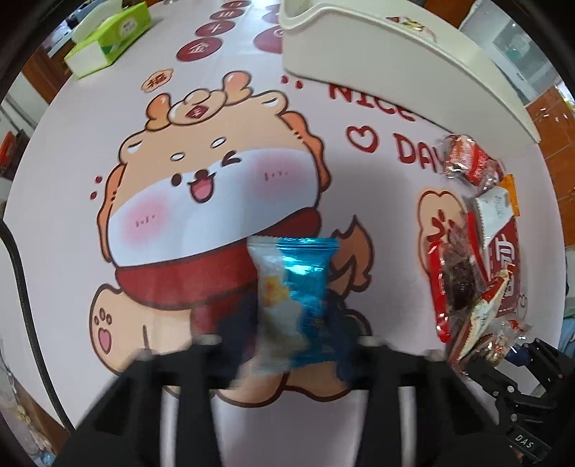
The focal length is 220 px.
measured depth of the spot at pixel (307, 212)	140 mm
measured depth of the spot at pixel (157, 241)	127 mm
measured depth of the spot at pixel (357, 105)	163 mm
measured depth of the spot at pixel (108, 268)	120 mm
